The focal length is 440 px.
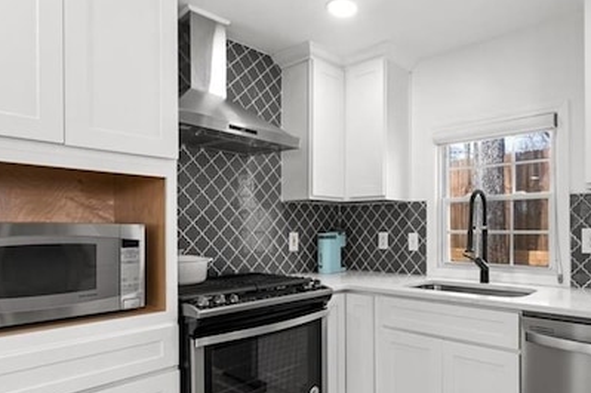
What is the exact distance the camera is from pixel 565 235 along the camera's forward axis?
2323 mm

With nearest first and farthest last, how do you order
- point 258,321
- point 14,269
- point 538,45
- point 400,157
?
point 14,269, point 258,321, point 538,45, point 400,157

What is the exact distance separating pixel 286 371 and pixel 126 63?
157 cm

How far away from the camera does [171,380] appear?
187 cm

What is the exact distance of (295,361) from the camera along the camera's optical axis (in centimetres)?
226

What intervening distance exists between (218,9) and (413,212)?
1.78 metres

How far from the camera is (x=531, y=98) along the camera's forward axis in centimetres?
252

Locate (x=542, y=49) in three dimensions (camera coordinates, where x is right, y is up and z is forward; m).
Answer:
(1.48, 0.87, 2.49)

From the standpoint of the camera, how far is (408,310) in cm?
233

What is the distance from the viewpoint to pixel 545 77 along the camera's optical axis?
97.1 inches

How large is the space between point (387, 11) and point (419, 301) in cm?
163

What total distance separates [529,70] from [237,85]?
1.83m

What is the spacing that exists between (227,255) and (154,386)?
111 centimetres

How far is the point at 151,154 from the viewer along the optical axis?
1.91 metres

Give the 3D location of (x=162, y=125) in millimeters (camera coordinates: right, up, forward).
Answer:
(-534, 286, 1948)

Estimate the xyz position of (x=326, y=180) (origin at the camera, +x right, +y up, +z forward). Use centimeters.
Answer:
(23, 11, 303)

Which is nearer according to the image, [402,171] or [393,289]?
[393,289]

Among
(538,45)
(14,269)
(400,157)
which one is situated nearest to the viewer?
(14,269)

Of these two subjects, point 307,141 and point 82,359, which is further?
point 307,141

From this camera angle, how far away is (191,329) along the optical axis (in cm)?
188

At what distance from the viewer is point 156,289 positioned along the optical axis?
197 centimetres

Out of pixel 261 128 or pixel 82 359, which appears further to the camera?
pixel 261 128

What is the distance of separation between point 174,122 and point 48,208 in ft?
2.16
